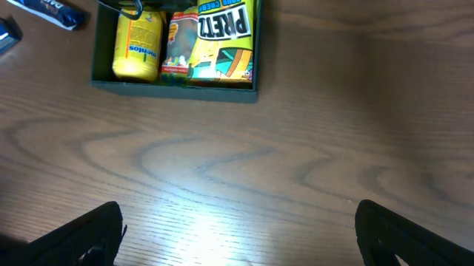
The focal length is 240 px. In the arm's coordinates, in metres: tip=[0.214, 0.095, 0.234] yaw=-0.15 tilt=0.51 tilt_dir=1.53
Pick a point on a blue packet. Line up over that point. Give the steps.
Blue packet: at (68, 18)
Where the gripper would land: (246, 170)
Error right in the picture ≈ -0.257 m
Error up in the picture ≈ 0.219 m
Picture right, in the arm's axes = (cos(yaw), sin(yaw)) = (cos(-0.15), sin(-0.15)) = (0.989, -0.149)
Picture up, in the arm's axes = (-sin(yaw), cos(yaw)) = (0.149, 0.989)
Move = error right * picture right + error up * picture up = -0.257 * (0.989, -0.149) + 0.219 * (0.149, 0.989) = (-0.222, 0.255) m
Target = tip + move = (0.214, 0.095) + (-0.222, 0.255) = (-0.008, 0.350) m
Distance to move = sqrt((-0.222)^2 + 0.255^2) = 0.338 m
Lined up before moving (within 0.02 m)? 0.338 >= 0.02, so no
